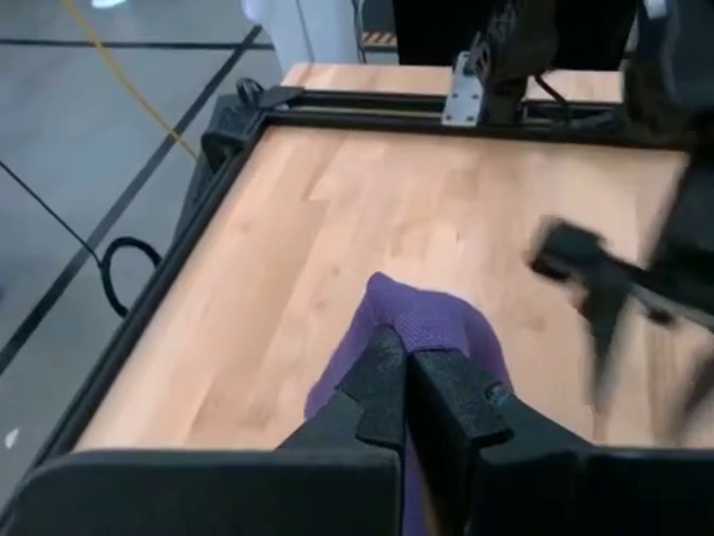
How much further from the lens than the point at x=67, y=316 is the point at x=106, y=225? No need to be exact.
28 centimeters
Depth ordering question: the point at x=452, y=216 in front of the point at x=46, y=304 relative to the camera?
Yes
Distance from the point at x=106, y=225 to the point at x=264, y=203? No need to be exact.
159 centimeters
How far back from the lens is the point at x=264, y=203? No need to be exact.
69 centimeters
